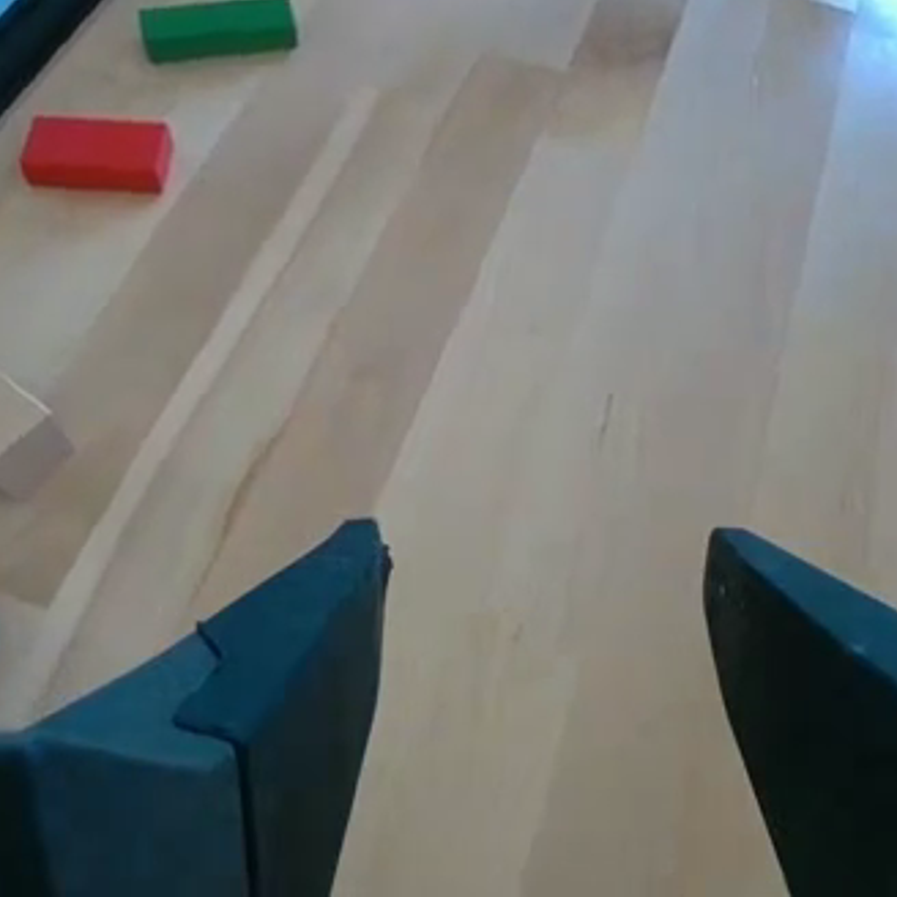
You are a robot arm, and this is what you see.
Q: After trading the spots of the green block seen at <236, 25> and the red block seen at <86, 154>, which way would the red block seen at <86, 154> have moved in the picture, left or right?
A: right
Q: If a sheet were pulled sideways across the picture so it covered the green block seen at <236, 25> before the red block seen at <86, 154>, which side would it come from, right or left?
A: right
